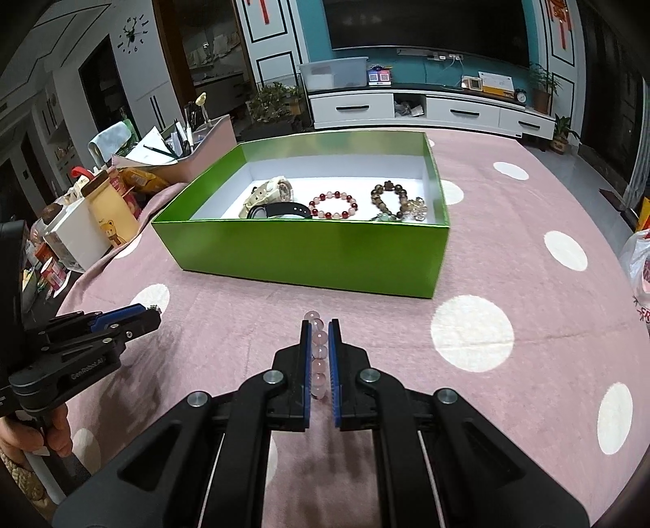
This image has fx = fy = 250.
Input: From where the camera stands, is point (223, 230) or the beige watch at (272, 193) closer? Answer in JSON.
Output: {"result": "point (223, 230)"}
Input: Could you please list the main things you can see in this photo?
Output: Green box, bracelets, watch, polka-dot tablecloth, grippers, TV, plants
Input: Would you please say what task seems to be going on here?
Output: A gripper seems to be picking up a beaded bracelet, perhaps to put it in the box with the other accessories.
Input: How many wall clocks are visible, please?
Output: One wall clock
